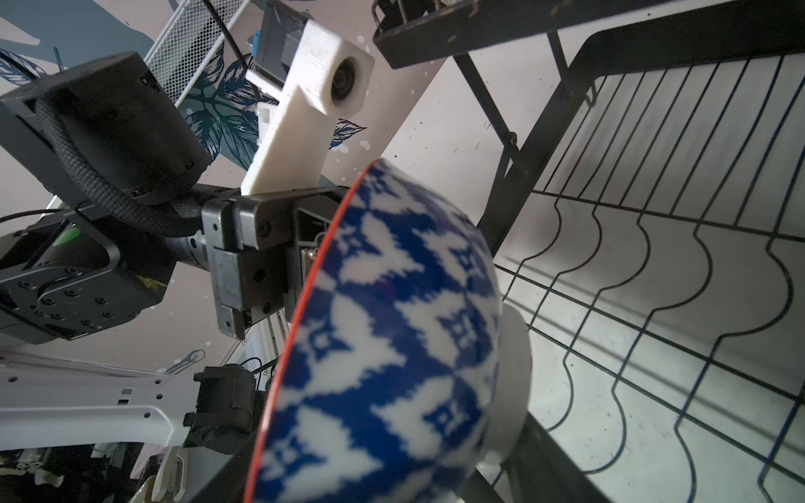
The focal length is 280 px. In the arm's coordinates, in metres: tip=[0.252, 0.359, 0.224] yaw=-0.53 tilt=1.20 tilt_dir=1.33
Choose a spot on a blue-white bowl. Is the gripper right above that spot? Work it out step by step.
Blue-white bowl: pixel (423, 276)
Going straight down, the gripper lands at: (542, 440)
Gap right in the picture ≈ 0.037 m, after correcting for the viewing angle (in raw pixels, the point is left of the landing spot)
Gap up in the picture ≈ 0.016 m
Picture right, in the arm's axes = (cos(yaw), sin(yaw)) = (cos(-0.53), sin(-0.53)) = (0.863, -0.506)
Picture up, in the arm's axes = (-sin(yaw), cos(yaw)) = (0.506, 0.863)
Move = gap right × picture right + gap up × picture up = 0.037 × (0.863, -0.506) + 0.016 × (0.506, 0.863) = (0.040, -0.005) m
Target = tip + move = (0.252, 0.359) + (0.040, -0.005) = (0.292, 0.354) m
Length of the move = √(0.040² + (-0.005)²) = 0.040 m
Lined up (within 0.02 m)? 0.040 ≥ 0.02, so no
